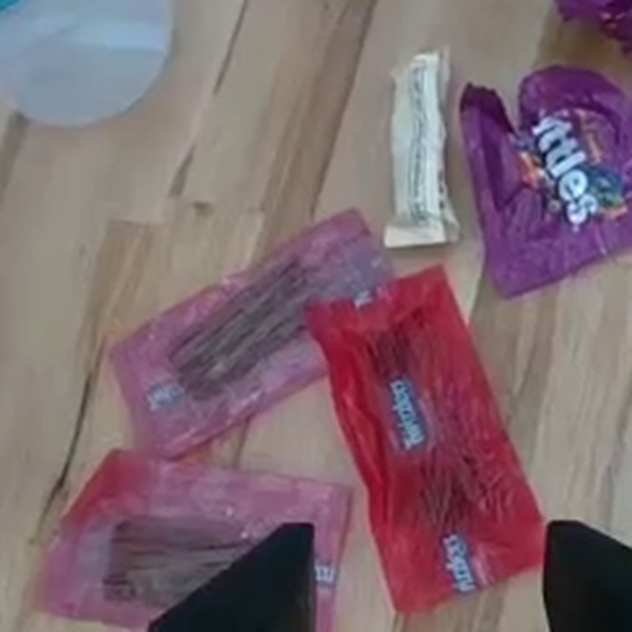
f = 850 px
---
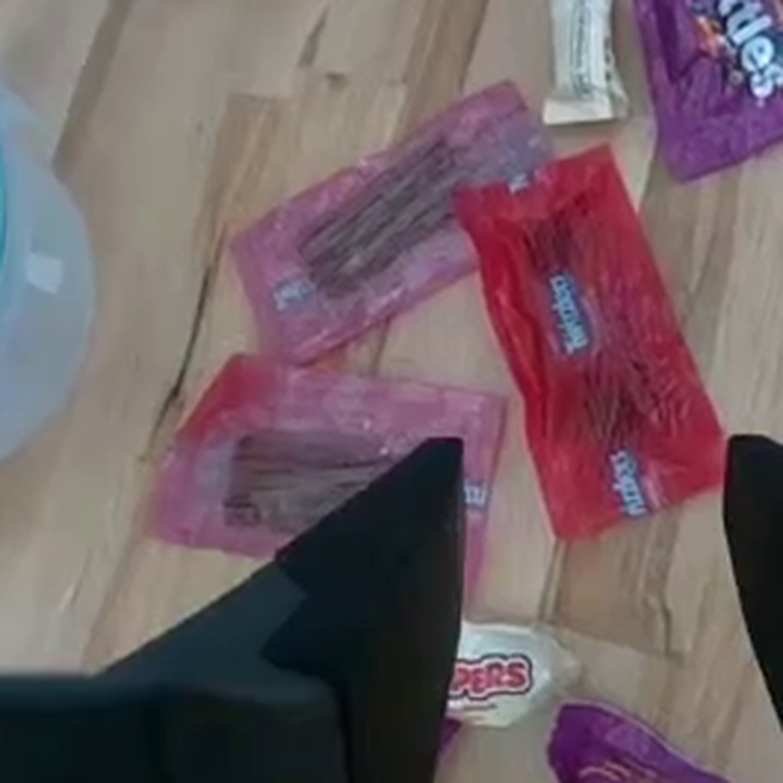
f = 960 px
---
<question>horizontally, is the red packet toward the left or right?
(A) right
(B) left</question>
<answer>A</answer>
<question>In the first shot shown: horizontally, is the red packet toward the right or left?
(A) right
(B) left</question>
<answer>A</answer>
